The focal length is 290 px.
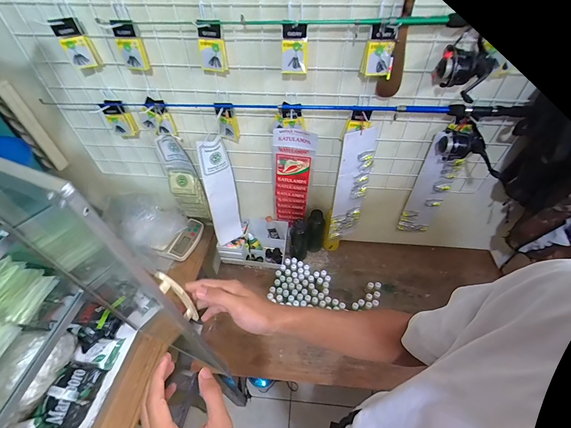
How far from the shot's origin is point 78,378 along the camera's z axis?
2.088ft

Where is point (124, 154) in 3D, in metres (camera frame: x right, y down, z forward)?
(-0.487, -0.181, 0.865)

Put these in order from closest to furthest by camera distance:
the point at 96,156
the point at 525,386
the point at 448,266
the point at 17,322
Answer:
the point at 525,386 → the point at 17,322 → the point at 96,156 → the point at 448,266

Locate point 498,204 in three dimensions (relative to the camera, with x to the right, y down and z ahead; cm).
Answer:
(63.2, -2.9, 84.9)

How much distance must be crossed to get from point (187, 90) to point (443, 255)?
0.960m

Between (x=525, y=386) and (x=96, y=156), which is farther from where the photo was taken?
(x=96, y=156)

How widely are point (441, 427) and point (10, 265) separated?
778mm

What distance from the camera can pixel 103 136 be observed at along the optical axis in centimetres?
81.8

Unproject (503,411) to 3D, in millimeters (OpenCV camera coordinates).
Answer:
(186, 169, 244)

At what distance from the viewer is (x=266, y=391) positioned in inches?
53.97

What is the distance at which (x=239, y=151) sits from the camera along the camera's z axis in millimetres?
811

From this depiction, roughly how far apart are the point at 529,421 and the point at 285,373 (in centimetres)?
66.3

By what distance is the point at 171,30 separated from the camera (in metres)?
0.598

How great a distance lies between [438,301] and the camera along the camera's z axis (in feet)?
2.943

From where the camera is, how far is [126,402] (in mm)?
683

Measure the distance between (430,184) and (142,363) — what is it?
91.5 cm

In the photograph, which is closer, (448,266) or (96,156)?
(96,156)

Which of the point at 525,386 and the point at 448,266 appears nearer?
the point at 525,386

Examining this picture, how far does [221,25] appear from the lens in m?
0.593

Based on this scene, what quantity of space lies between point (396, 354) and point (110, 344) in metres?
0.679

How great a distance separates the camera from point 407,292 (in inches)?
36.60

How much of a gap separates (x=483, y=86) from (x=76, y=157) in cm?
109.3

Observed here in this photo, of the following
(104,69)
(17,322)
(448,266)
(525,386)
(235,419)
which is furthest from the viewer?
(235,419)
